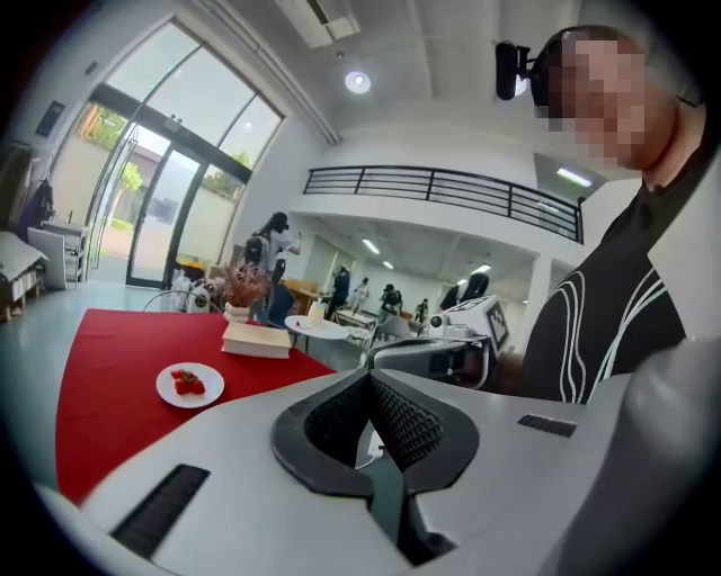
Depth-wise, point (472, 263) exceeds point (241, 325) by 3.63 m.
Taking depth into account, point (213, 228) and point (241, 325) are 3.50 m apart.
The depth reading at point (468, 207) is 2.55 m.
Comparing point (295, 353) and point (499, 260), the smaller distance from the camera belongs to point (295, 353).
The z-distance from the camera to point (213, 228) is 2.61 m.
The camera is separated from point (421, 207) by 2.78 m.
